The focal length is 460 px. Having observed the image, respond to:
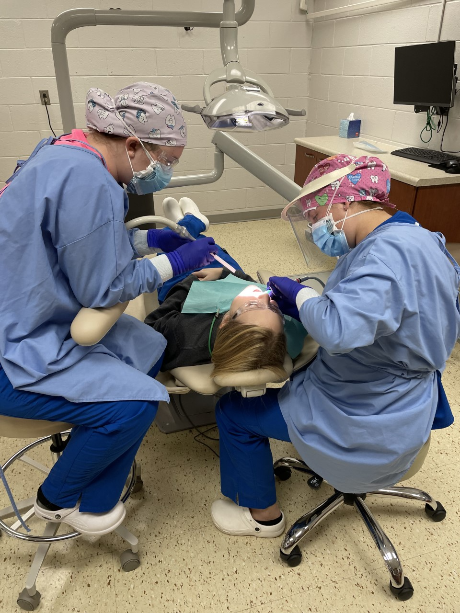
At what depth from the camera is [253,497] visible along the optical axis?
1.53 m

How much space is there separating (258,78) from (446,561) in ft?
5.42

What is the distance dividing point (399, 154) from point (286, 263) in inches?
46.2

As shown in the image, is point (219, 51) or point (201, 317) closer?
point (201, 317)

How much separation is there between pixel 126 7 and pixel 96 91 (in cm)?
303

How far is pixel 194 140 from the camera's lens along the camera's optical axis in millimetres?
4273

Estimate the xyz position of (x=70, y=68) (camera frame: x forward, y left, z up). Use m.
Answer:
(3.79, 1.32, 1.97)

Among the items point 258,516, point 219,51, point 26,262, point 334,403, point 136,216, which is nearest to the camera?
point 26,262

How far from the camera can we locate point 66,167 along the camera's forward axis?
3.54 ft

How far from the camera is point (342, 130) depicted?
151 inches

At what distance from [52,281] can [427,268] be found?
911 millimetres

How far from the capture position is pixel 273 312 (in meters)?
1.44

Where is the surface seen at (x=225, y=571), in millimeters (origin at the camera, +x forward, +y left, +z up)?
(1482, 15, -857)

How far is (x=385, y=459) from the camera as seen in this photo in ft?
4.06

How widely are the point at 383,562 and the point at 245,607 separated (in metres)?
0.48

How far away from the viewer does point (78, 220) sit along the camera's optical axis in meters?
1.08

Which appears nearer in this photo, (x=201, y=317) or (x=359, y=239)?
(x=359, y=239)

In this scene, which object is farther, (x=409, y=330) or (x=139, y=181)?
(x=139, y=181)

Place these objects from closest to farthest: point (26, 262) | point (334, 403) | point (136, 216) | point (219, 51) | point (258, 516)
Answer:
point (26, 262) < point (334, 403) < point (258, 516) < point (136, 216) < point (219, 51)

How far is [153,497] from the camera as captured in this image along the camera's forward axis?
1.76m

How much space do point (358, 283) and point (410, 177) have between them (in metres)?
1.69

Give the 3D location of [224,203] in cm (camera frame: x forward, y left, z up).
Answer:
(463, 6, 104)

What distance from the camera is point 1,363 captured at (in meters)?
1.16
